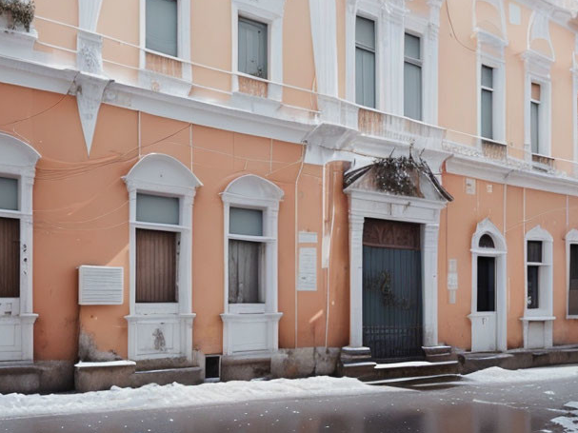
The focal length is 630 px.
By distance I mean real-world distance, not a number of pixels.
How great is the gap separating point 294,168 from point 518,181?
7.25 meters

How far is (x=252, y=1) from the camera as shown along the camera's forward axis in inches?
443

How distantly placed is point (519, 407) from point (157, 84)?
749 cm

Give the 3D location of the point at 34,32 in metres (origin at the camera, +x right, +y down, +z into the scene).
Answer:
(-3.61, -2.62, 8.68)

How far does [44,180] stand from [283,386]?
5022mm

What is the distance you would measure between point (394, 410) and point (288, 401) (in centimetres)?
156

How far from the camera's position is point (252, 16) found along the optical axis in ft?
37.5

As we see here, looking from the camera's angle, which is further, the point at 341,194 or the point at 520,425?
the point at 341,194

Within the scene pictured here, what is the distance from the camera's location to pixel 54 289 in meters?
8.89

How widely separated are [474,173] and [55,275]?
401 inches

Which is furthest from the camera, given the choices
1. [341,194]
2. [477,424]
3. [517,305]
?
[517,305]

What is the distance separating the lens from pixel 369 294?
42.9ft

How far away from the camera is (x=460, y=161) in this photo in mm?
14752

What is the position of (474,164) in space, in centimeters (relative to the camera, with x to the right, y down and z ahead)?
(428, -122, 1507)

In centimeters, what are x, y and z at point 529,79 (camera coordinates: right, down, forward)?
(618, -354, 1685)

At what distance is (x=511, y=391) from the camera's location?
457 inches

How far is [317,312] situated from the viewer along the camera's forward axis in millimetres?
11986

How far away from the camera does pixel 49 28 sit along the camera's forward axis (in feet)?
29.2

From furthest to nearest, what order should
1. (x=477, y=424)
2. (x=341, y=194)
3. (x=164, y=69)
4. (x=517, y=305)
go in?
(x=517, y=305), (x=341, y=194), (x=164, y=69), (x=477, y=424)

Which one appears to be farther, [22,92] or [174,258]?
[174,258]

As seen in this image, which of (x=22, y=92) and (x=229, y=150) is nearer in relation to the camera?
(x=22, y=92)

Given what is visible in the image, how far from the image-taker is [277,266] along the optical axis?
11.4 m

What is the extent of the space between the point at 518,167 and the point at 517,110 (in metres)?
1.51
